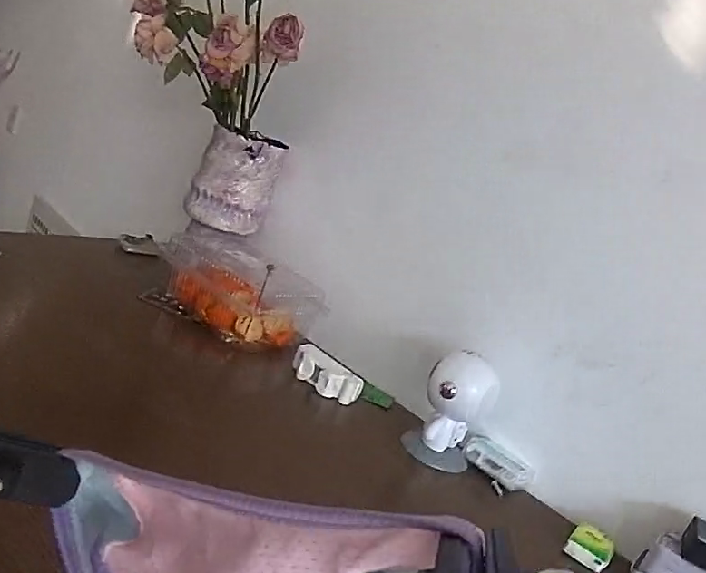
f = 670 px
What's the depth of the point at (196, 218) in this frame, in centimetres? 100.6 centimetres
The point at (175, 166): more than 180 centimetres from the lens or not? No
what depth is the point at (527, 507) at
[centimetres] 72.1 centimetres
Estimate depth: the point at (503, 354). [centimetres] 80.4 centimetres
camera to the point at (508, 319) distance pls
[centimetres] 80.2 centimetres
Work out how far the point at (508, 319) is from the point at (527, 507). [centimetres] 22.6 centimetres
